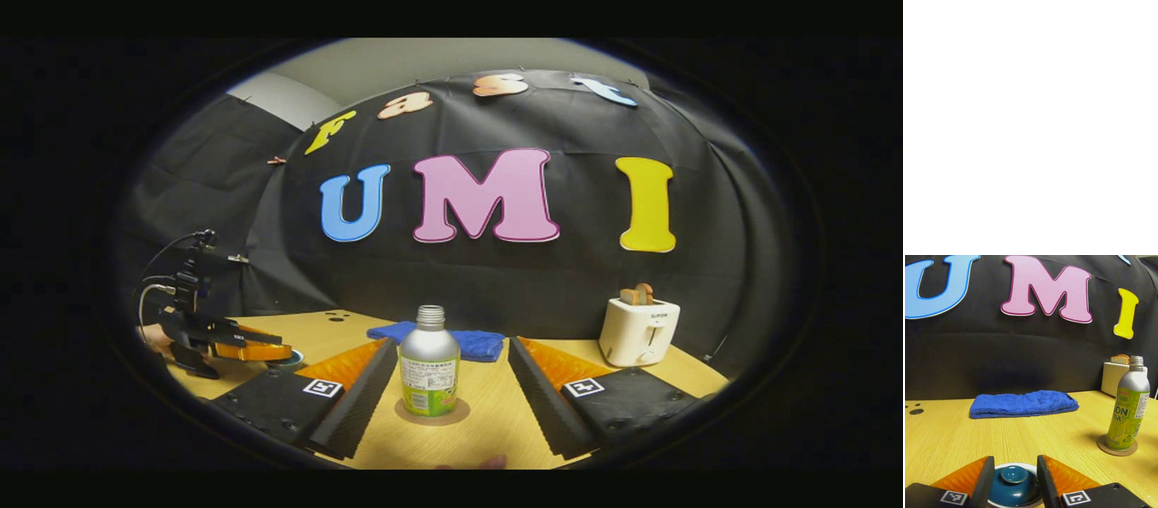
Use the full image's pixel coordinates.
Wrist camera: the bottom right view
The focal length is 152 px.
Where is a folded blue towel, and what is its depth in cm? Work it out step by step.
Position in the image: (1023, 402)
Opposite edges: (970, 407), (1076, 401)
Apparent span = √((1076 - 970)² + (407 - 401)²) = 106 px
True span ≈ 30.4 cm
Depth = focal length · true span / apparent span = 152 · 30.4 / 106 = 43.6 cm
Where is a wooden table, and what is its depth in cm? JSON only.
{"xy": [936, 438], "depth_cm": 26.8}
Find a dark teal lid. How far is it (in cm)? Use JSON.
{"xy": [1014, 488], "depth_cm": 10.5}
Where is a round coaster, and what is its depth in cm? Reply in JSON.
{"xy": [1119, 453], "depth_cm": 19.9}
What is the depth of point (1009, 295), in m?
0.42
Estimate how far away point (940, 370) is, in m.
0.48
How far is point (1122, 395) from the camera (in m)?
0.20
